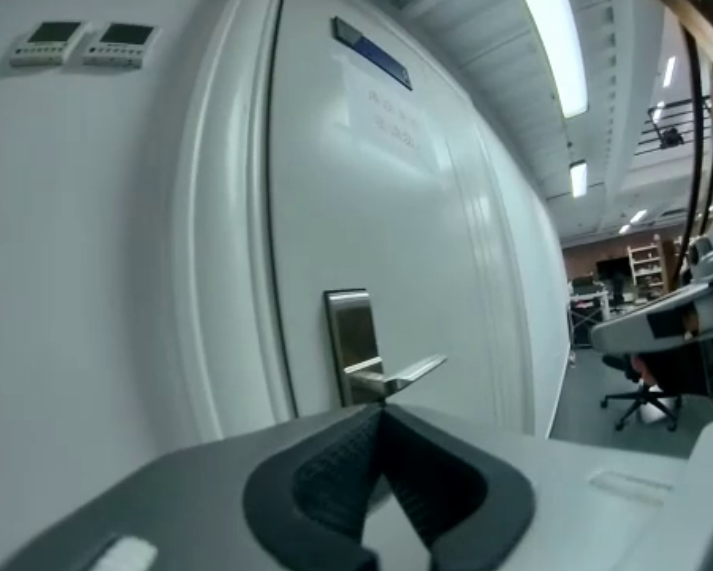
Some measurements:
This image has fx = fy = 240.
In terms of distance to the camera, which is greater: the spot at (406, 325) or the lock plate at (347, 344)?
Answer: the spot at (406, 325)
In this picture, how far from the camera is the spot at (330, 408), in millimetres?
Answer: approximately 271 millimetres
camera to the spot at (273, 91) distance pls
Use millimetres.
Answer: approximately 291 millimetres
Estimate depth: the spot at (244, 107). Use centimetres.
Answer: approximately 25.6 centimetres
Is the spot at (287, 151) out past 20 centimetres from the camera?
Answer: yes
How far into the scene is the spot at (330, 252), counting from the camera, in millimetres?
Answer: approximately 313 millimetres
